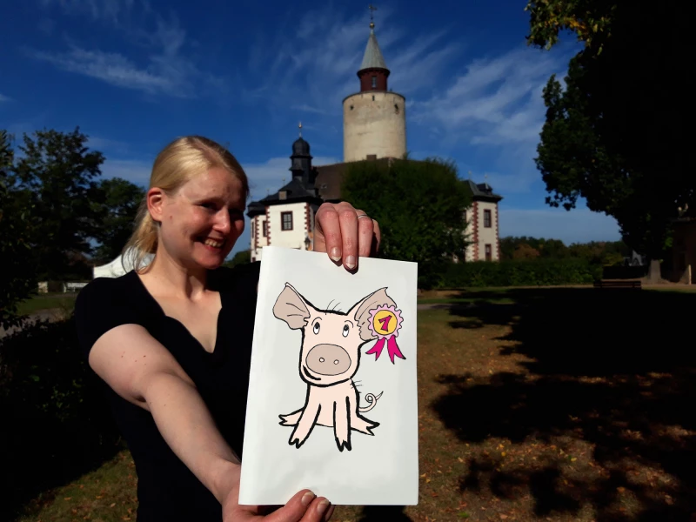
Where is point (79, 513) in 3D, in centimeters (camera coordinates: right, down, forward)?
(-286, 270, 485)

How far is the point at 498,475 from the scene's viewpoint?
536 cm

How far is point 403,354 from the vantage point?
5.10 ft

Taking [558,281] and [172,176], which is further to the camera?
[558,281]

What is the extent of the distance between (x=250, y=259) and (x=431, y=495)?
47152 millimetres

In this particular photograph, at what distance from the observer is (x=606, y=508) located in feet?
15.0

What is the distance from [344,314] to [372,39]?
57762mm

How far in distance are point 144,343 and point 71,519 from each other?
4.67 metres

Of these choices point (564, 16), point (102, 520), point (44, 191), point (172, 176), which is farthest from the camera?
point (44, 191)

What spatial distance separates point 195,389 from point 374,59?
185 ft

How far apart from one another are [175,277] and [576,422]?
657cm

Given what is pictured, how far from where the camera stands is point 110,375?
143 cm

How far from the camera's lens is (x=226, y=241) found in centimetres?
178

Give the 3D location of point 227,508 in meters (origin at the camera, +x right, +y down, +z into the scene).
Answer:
(-0.30, 0.62, 1.13)

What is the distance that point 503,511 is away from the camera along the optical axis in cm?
466

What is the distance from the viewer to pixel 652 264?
35.0m

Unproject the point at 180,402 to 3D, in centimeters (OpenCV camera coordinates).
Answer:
(-47, 40, 127)

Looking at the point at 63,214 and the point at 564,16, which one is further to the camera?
the point at 63,214

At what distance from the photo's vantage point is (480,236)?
4900 cm

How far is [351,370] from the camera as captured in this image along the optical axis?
59.0 inches

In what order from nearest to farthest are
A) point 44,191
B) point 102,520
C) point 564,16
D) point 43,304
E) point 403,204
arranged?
point 102,520, point 564,16, point 43,304, point 403,204, point 44,191

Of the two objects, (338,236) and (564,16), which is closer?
(338,236)

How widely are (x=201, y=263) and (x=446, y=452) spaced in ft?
17.5
